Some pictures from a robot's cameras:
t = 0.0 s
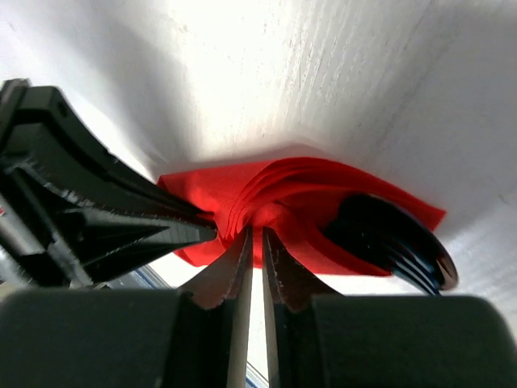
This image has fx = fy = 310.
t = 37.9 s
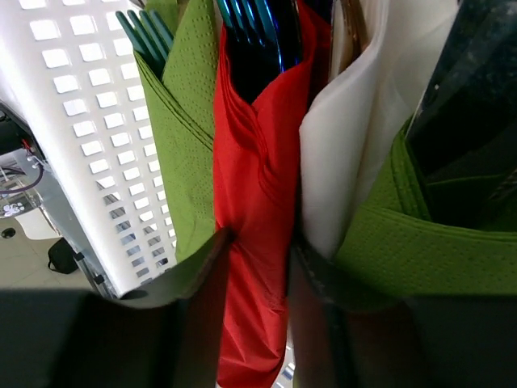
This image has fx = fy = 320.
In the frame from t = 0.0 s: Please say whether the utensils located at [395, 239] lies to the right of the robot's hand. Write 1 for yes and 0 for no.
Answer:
1
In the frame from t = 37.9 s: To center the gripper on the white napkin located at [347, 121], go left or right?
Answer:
right
